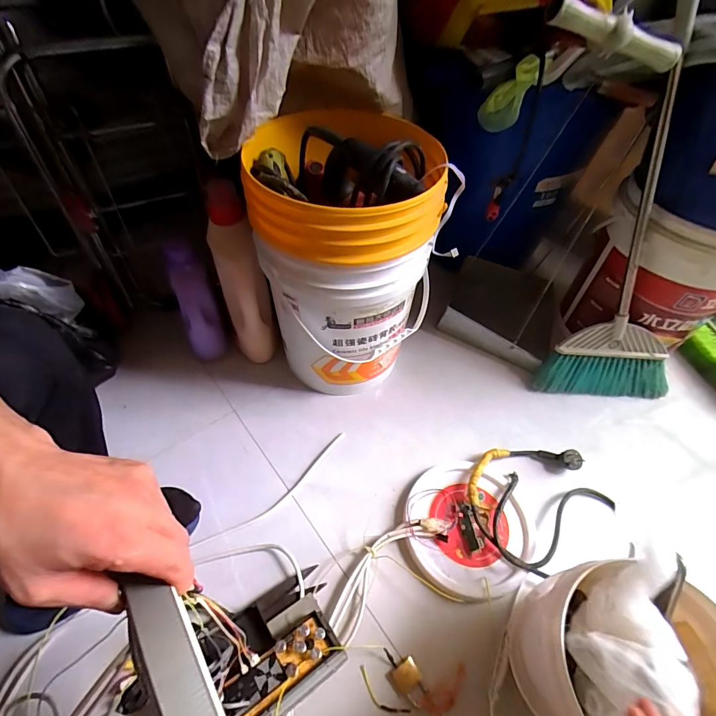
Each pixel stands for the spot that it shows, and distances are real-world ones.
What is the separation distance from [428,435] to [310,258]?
0.447m

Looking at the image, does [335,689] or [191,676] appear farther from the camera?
[335,689]

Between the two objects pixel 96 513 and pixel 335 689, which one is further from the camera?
pixel 335 689

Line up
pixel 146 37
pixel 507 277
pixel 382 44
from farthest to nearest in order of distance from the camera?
pixel 507 277, pixel 146 37, pixel 382 44

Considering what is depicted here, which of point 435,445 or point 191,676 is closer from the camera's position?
point 191,676

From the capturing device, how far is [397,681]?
1.846 ft

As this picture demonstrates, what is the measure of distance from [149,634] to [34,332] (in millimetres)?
291

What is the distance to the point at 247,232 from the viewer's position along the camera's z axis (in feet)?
2.212

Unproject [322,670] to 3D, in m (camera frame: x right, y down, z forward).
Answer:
(-0.050, 0.437, 0.549)

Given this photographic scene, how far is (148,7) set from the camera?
1.603 ft

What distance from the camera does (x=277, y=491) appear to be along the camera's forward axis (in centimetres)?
72.0

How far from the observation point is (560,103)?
0.626 m

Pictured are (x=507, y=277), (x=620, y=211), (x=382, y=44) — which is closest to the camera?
(x=382, y=44)

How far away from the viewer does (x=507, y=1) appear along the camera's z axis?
54.4cm

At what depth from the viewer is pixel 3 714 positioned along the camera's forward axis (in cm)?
52.1

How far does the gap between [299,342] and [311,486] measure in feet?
0.883

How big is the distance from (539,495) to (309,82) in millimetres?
806

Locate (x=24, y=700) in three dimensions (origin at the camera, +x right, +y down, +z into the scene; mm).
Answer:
(-447, 459, 526)

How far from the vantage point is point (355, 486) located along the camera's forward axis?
0.733m

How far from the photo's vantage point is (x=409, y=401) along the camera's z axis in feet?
2.764

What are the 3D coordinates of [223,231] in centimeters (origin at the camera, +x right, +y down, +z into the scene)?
(-23.6, -22.1, 68.7)

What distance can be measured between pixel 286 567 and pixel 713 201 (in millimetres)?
959

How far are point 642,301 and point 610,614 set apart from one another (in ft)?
1.947
